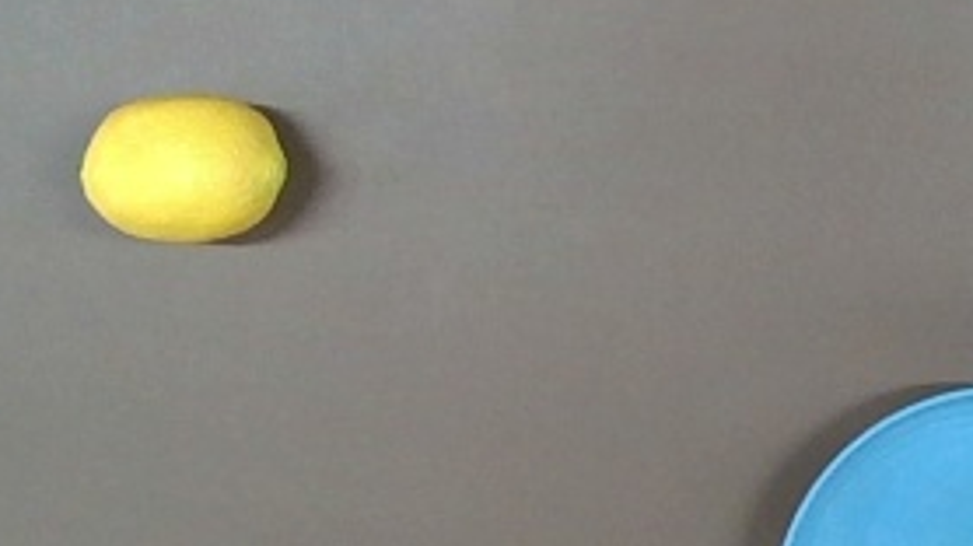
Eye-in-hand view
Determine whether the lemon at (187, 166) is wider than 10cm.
no
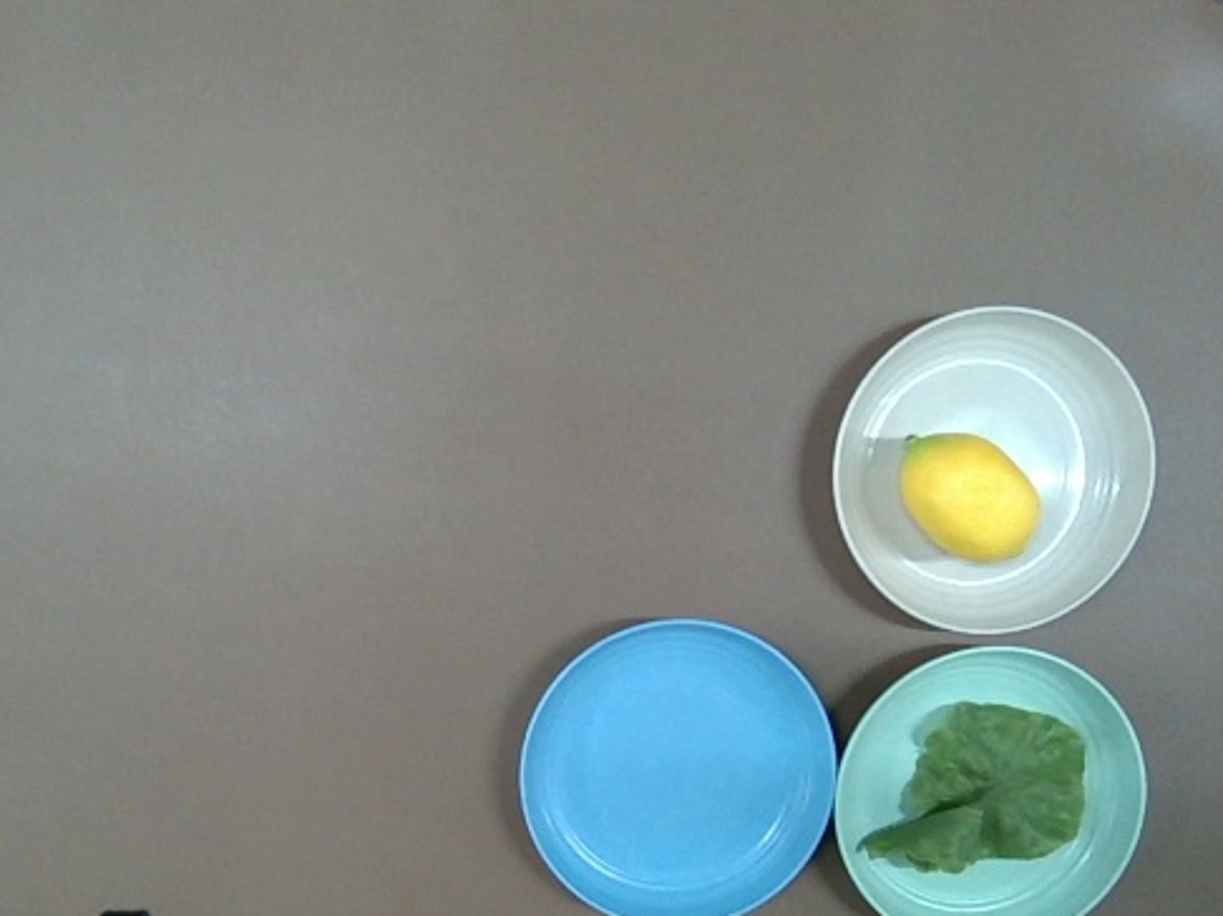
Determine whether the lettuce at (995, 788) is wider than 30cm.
no
